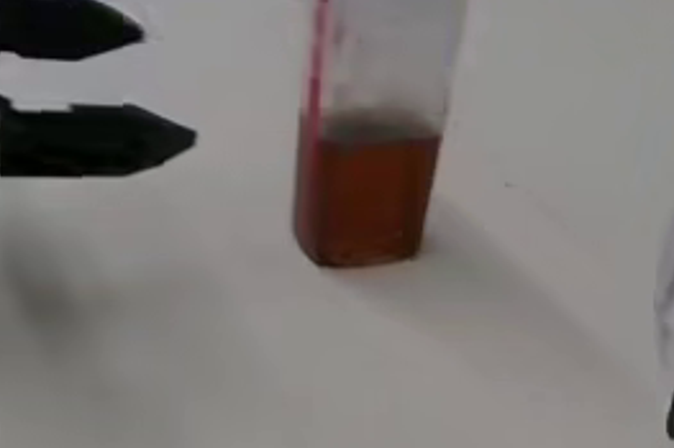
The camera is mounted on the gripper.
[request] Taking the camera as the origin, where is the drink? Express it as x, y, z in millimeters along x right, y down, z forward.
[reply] (54, -69, 407)
